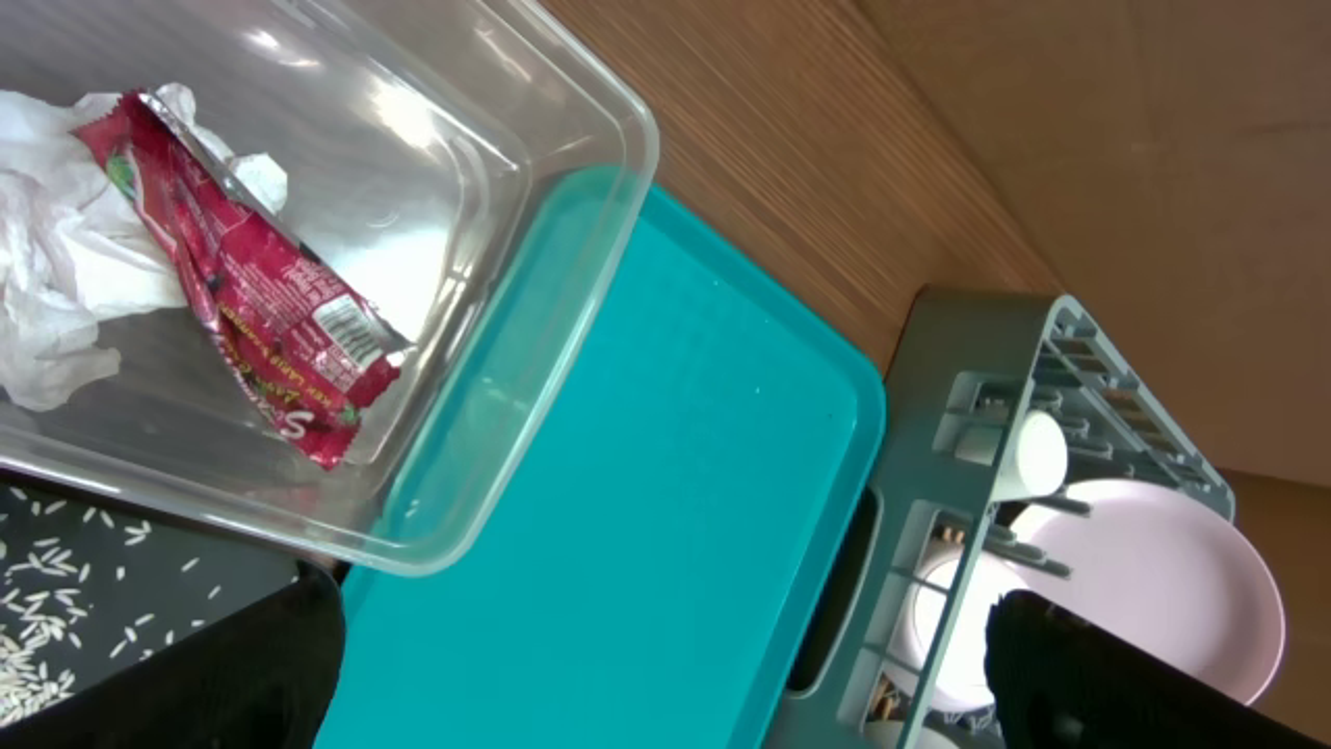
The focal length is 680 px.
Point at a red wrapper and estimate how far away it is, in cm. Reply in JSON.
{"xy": [298, 331], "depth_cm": 26.1}
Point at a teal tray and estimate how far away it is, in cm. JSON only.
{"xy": [604, 633], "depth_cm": 38.6}
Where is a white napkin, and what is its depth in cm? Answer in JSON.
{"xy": [86, 267], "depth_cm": 21.7}
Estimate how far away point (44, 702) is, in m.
0.244
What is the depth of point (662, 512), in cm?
40.1
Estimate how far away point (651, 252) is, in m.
0.376
